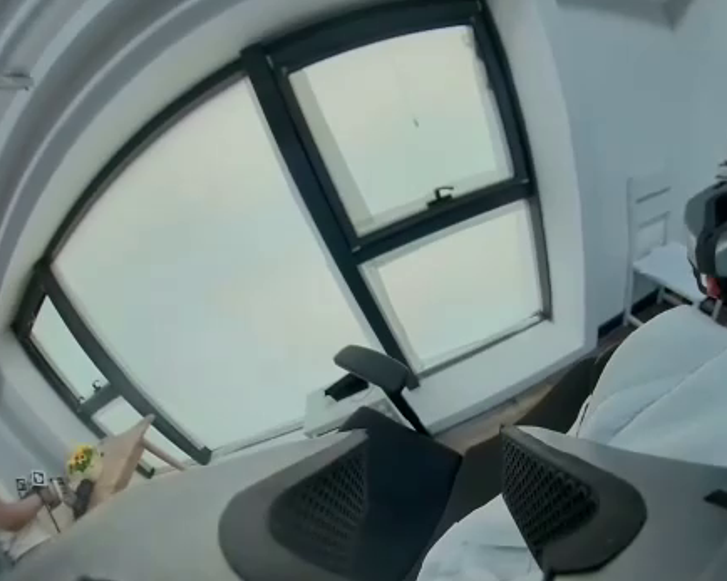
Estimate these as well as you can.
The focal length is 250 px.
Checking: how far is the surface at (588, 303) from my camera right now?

Approximately 85.9 cm

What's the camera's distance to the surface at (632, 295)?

Approximately 84.9 cm

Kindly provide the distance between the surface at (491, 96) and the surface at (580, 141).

Approximately 43.5 cm

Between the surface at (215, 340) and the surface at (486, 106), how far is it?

Approximately 168.1 cm

